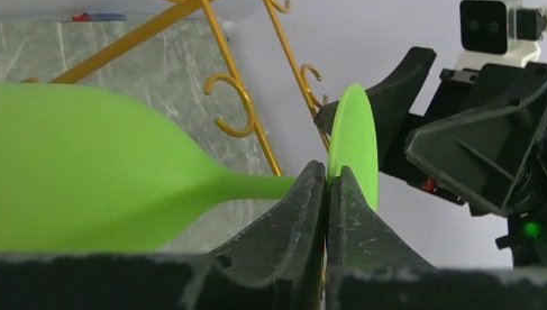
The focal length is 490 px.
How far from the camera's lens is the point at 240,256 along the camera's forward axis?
0.268 feet

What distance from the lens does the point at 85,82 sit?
61.6 cm

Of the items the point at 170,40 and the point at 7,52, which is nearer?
the point at 7,52

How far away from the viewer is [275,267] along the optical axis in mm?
77

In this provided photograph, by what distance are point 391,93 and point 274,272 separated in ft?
0.914

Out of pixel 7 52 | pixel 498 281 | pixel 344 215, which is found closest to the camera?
pixel 498 281

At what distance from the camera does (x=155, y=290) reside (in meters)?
0.035

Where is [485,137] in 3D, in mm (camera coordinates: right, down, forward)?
(125, -10, 270)

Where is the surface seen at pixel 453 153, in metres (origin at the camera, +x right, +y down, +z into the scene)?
(0.100, -0.001, 0.259)

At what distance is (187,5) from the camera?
1.025 ft

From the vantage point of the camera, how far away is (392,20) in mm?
781

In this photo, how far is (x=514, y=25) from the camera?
0.325 m

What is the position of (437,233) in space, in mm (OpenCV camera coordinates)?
(290, 138, 833)

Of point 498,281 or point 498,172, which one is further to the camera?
point 498,172

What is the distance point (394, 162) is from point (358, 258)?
0.273 metres

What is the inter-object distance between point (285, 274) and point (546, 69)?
0.901ft

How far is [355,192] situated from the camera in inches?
4.49

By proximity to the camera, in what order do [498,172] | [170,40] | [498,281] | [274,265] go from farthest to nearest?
[170,40] → [498,172] → [274,265] → [498,281]

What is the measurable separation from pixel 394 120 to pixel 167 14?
0.170 metres

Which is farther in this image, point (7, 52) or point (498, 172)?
point (7, 52)

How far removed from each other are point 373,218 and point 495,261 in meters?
0.802

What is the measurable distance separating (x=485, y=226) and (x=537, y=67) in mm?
571

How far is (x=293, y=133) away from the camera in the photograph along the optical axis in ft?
3.026
